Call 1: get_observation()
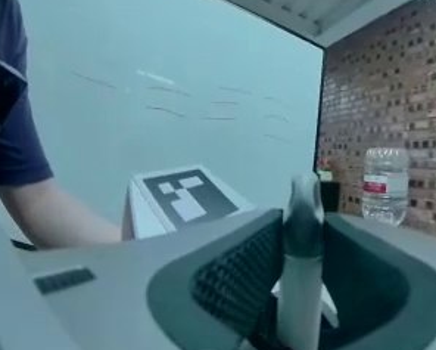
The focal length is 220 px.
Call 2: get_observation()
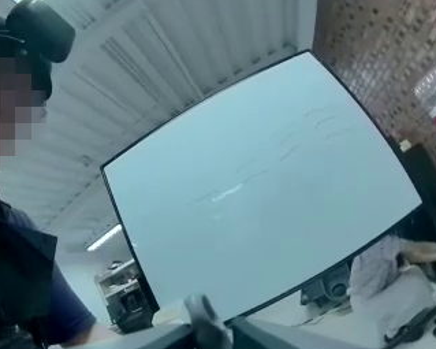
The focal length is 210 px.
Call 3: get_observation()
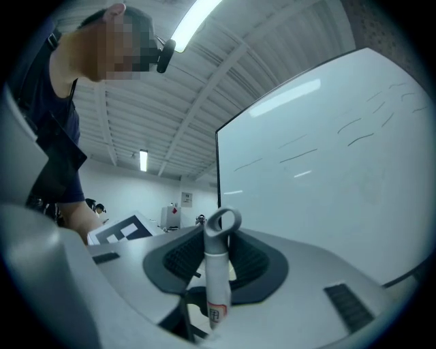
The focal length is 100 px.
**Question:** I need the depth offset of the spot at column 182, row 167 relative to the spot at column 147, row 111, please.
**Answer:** Something like 2.124 m.

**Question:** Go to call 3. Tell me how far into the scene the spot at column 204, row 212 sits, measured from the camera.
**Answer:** About 4.160 m.

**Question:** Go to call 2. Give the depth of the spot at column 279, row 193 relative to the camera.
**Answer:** About 0.744 m from the camera.

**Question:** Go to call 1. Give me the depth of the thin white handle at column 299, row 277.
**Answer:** Approximately 0.113 m.

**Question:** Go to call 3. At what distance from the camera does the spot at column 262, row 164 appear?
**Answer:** Around 0.374 m.

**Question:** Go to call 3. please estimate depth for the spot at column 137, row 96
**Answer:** Around 1.224 m.

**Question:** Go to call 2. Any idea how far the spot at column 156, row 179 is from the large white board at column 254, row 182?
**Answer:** Straight line: 0.403 m.

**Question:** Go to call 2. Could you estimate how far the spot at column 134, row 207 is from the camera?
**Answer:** About 0.826 m.

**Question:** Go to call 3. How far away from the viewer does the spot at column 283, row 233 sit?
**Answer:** Roughly 0.252 m.

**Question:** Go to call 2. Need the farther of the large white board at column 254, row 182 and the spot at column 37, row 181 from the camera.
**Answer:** Farther: the spot at column 37, row 181

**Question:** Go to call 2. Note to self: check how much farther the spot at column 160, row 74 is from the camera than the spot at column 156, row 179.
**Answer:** Approximately 1.190 m.

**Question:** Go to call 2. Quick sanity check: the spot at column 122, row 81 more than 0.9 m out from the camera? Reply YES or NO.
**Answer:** YES

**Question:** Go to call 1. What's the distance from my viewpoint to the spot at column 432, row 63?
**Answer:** About 0.775 m.

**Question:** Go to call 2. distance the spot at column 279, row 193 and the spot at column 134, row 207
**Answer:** Roughly 0.590 m.

